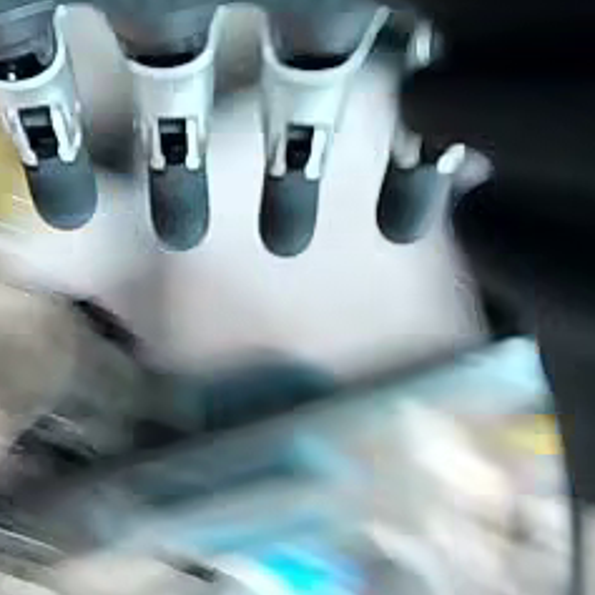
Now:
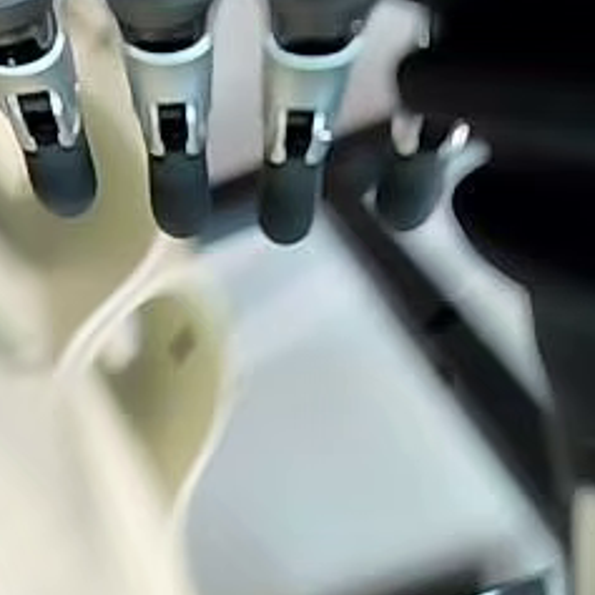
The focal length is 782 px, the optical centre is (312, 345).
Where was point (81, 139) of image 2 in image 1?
on the gripper
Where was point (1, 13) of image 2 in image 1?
on the gripper
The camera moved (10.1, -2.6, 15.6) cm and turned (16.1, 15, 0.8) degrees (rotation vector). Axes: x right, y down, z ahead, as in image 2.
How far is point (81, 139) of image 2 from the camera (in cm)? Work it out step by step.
Match in image 1: it moves with the camera, so can't triangulate
Estimated depth ~ 14.0 cm
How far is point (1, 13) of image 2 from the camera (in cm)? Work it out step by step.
Match in image 1: it moves with the camera, so can't triangulate
Estimated depth ~ 9.1 cm
